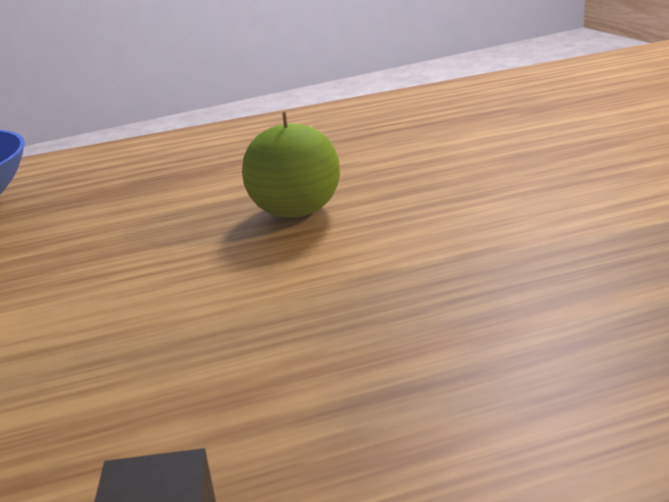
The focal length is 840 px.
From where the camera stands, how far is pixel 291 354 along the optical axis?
16.03 inches

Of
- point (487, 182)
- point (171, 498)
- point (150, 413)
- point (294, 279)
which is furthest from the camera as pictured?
point (487, 182)

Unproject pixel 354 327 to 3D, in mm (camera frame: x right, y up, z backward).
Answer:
(10, -39, -424)

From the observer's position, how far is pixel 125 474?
286mm

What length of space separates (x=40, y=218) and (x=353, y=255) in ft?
0.778

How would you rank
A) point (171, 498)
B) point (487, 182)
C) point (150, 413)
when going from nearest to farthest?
1. point (171, 498)
2. point (150, 413)
3. point (487, 182)

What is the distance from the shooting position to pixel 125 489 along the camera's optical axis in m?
0.279

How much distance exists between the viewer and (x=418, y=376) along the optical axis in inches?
15.01

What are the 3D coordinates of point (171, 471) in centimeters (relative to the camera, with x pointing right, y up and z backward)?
(-5.6, -7.5, -28.6)

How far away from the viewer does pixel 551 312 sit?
0.420 meters

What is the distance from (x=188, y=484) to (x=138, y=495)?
17 millimetres

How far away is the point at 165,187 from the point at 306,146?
148mm

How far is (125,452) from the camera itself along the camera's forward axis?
35.2 centimetres

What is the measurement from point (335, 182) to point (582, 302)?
181mm

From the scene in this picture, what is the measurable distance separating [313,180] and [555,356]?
0.649 feet

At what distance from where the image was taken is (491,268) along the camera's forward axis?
0.466 m

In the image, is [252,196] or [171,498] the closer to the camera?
[171,498]

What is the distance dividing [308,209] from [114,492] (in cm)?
28.0

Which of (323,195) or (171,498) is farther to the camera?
(323,195)

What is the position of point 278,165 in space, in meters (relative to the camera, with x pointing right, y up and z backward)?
(-0.034, 0.052, -0.515)

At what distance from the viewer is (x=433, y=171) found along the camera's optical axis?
60.0 cm

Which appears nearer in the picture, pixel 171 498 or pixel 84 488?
pixel 171 498

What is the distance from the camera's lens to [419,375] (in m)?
0.382
